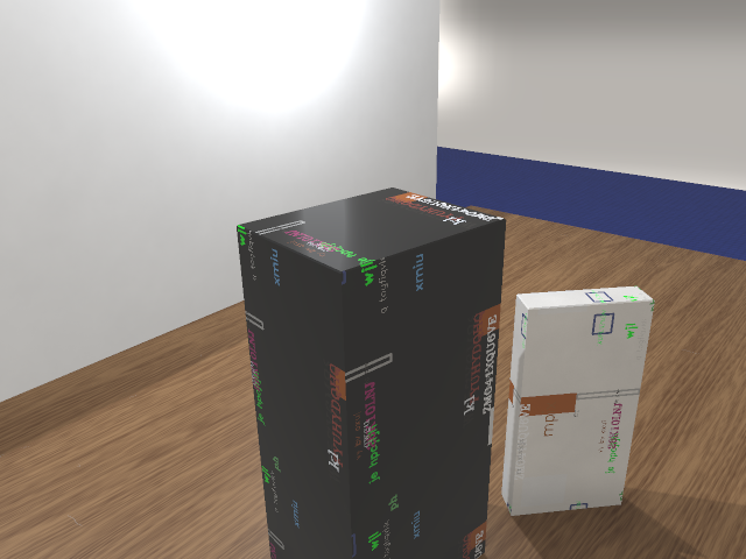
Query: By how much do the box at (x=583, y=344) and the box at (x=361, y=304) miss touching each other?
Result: 4.3 centimetres
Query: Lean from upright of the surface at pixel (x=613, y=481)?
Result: 0°
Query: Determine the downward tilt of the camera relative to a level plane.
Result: 23°
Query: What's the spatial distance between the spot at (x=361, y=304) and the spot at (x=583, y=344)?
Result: 20.1 centimetres
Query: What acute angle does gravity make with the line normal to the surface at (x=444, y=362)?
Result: 90°
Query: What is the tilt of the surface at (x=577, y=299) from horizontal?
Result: 2°
